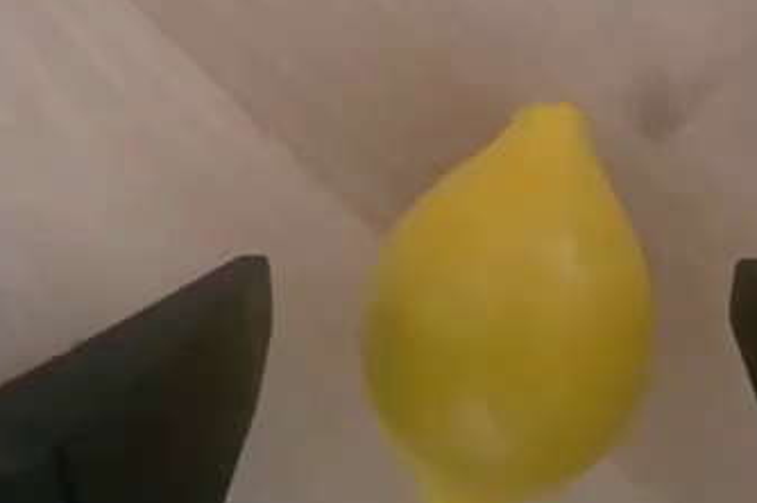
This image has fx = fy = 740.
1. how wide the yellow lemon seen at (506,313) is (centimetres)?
About 4.5 cm, judging by the image.
